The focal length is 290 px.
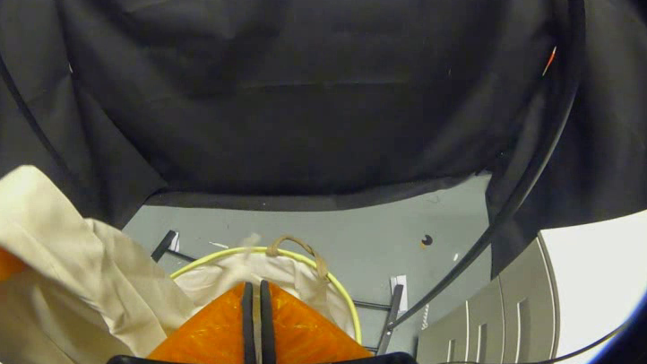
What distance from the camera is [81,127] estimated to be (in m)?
0.790

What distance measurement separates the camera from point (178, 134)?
2.948ft

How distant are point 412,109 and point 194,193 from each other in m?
0.935

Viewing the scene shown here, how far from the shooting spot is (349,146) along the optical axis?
38.20 inches

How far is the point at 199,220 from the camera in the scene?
1.033 meters

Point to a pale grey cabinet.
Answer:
[484,351]

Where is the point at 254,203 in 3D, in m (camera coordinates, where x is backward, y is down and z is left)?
(-1.109, 0.101, 0.273)

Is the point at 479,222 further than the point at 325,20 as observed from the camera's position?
Yes

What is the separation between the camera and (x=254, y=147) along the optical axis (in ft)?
3.142

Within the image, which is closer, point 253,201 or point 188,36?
point 188,36

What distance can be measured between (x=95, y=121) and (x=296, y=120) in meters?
0.767

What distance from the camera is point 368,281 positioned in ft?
2.831

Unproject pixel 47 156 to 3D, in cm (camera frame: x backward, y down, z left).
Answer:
(-65.3, -8.8, 96.7)

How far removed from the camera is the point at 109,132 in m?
0.841

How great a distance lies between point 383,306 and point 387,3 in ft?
3.133

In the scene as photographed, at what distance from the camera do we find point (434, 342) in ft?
1.719

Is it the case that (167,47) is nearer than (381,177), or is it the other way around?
(167,47)

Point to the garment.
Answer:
(63,289)

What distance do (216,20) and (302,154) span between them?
575mm
